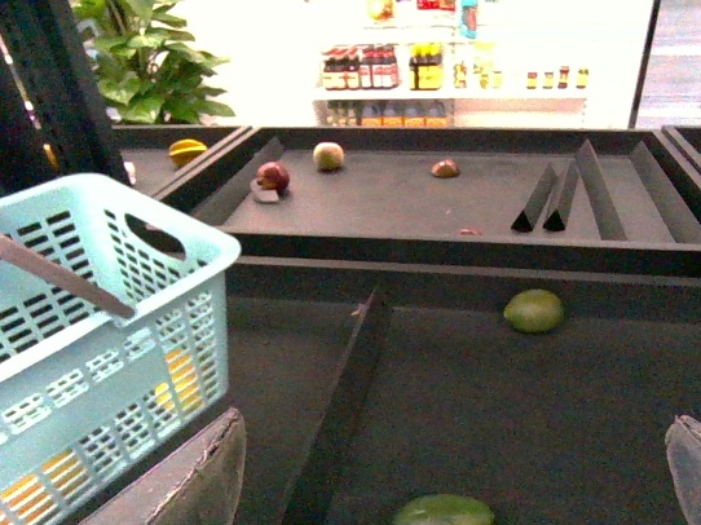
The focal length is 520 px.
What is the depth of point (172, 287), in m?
0.425
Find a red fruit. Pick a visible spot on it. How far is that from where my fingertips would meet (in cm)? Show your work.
Where the fingertips would meet: pixel (454, 432), depth ≈ 10.0 cm
Red fruit: pixel (272, 175), depth ≈ 124.7 cm
Forward = object depth − fingertip depth = 124.7 − 10.0 = 114.7 cm
Right of the fingertips ≈ -35.3 cm
Down from the fingertips ≈ -36.6 cm
Straight-line distance = √(forward² + right² + down²) = √(114.7² + (-35.3)² + (-36.6)²) = 125.5 cm
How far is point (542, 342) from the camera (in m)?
0.804
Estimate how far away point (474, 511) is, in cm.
50.9
